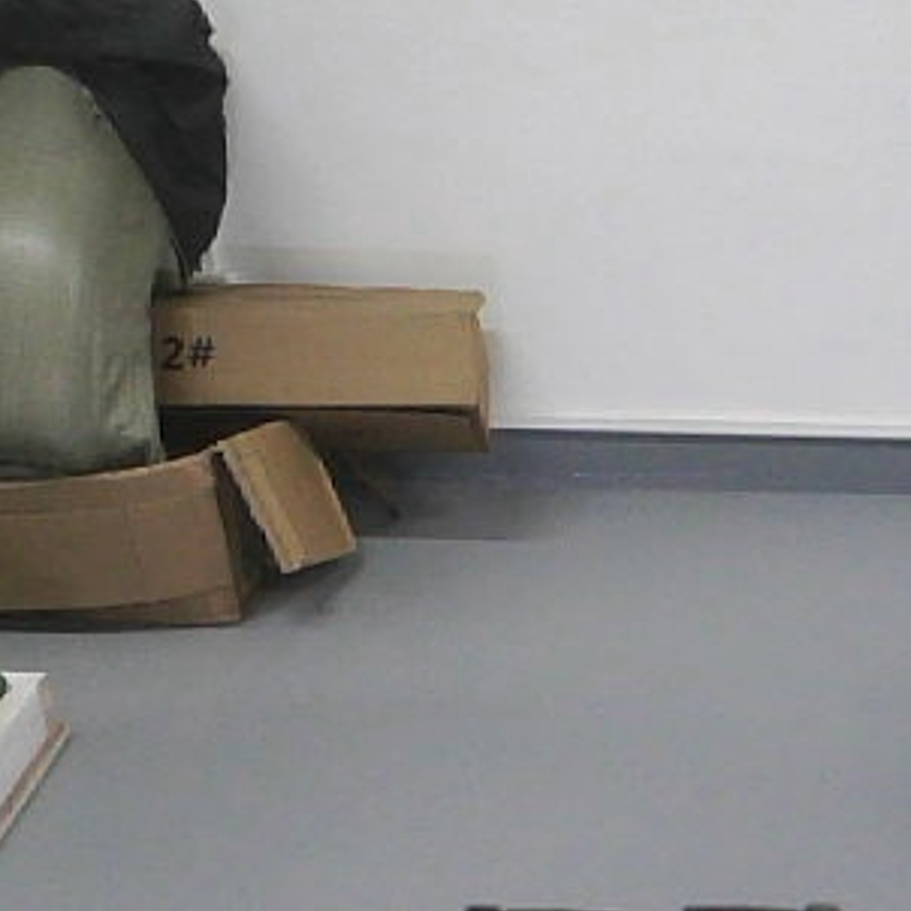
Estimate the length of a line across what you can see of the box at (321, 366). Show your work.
Real span: about 25.1 cm
Edge pixels: (321, 288), (321, 444)
Span in pixels = 444 - 288 = 156 px
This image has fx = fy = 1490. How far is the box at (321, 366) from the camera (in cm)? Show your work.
Depth = focal length * real span / span in pixels = 1490 * 25.1 / 156 = 239.7 cm
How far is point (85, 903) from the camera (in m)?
1.568
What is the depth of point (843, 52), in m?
2.255
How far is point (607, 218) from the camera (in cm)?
239.0
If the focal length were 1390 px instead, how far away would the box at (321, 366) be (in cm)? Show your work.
Depth = focal length * real span / span in pixels = 1390 * 25.1 / 156 = 223.6 cm
